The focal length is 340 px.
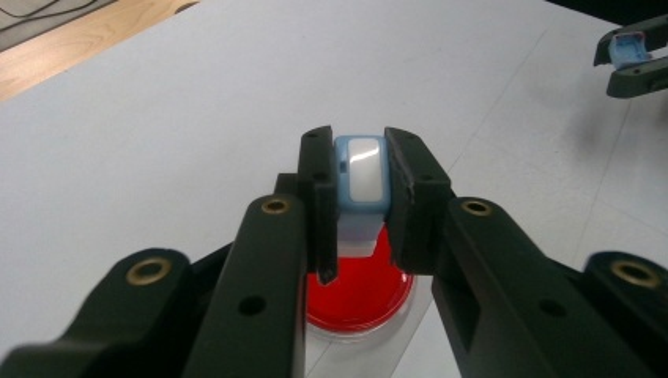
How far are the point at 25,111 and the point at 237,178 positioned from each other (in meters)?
0.170

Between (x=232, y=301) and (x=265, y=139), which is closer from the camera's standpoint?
(x=232, y=301)

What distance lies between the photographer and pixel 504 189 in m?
0.236

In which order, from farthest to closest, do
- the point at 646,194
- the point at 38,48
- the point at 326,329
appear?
the point at 38,48
the point at 646,194
the point at 326,329

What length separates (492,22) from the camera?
35.2 cm

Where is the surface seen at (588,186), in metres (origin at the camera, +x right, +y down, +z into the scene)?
(0.181, -0.002, 0.241)

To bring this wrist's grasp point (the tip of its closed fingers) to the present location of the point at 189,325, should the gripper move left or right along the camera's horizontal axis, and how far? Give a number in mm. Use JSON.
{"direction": "left", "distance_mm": 31}

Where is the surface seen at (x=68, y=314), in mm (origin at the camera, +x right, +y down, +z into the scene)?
(-138, 65, 177)

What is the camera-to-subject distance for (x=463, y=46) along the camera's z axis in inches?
12.80

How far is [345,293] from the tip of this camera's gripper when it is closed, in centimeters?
9.2

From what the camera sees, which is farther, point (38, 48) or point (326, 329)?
point (38, 48)

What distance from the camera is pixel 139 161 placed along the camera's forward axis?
23.1 centimetres

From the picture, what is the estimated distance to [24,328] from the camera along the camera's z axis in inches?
6.77

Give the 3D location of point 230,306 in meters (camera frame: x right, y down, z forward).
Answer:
(-0.016, 0.018, 0.052)

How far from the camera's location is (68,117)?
0.248 meters

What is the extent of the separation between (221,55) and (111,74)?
8.8 centimetres

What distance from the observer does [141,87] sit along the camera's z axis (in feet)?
0.882

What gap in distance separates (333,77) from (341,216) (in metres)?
0.214

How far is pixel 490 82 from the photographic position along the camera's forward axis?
11.74 inches

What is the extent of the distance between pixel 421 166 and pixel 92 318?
7.5cm

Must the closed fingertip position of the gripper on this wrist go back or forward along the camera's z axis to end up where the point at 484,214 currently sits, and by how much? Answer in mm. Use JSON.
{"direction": "back", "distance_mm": 32}

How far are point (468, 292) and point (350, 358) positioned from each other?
0.118m

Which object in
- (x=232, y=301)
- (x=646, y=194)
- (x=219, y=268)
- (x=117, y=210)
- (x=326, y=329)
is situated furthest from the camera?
(x=646, y=194)

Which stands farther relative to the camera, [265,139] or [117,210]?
[265,139]

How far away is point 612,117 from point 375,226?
0.949ft

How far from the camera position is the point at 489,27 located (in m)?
0.347

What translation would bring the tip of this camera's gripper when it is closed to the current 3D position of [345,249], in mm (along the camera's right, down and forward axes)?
(-1, 27, 16)
